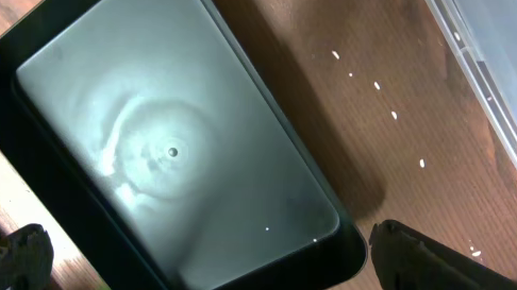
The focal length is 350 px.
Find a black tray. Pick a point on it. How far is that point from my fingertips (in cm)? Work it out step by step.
Where the fingertips would meet: at (204, 240), depth ≈ 9.5 cm
Black tray: at (121, 103), depth ≈ 27.0 cm
Forward = object depth - fingertip depth = 27.0 - 9.5 = 17.5 cm
Right of the fingertips ≈ -6.6 cm
Down from the fingertips ≈ -4.6 cm
Total distance = sqrt(forward^2 + right^2 + down^2) = sqrt(17.5^2 + (-6.6)^2 + (-4.6)^2) = 19.3 cm
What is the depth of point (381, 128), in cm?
25.1
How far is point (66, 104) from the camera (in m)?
0.28
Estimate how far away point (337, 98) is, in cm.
25.0
